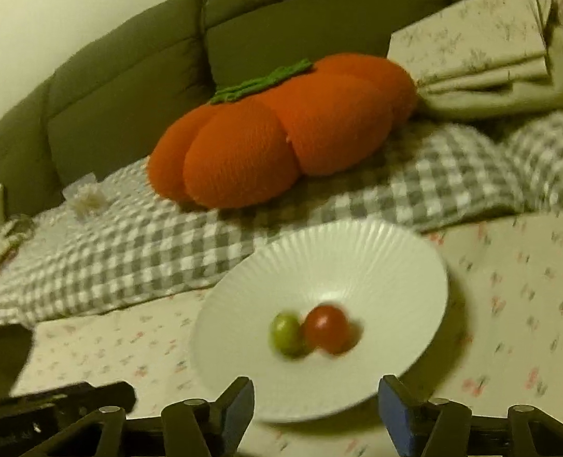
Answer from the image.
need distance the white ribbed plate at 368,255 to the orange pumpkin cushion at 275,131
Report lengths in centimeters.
~15.6 cm
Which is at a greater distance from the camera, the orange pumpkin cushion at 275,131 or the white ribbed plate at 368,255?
the orange pumpkin cushion
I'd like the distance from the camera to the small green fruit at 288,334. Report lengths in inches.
~11.5 in
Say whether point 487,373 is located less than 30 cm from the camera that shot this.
yes
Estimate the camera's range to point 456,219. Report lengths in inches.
~13.1 in
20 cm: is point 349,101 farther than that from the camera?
yes
